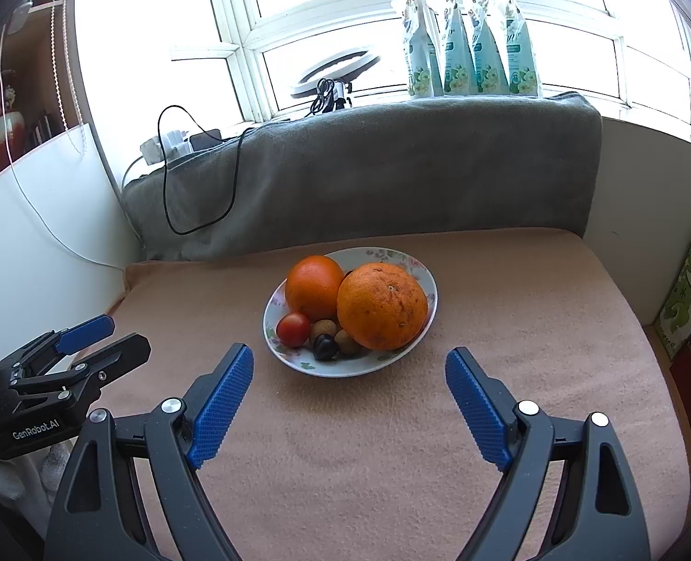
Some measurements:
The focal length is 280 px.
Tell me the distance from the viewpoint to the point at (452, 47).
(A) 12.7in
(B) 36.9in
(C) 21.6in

A

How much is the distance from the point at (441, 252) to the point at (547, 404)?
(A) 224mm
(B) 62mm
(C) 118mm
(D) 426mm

A

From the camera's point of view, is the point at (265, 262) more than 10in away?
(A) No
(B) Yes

B

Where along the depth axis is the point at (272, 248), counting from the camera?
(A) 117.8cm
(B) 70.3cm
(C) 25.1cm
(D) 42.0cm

D

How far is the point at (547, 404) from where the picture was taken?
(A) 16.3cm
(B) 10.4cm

A

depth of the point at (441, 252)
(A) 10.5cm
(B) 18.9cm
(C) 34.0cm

C

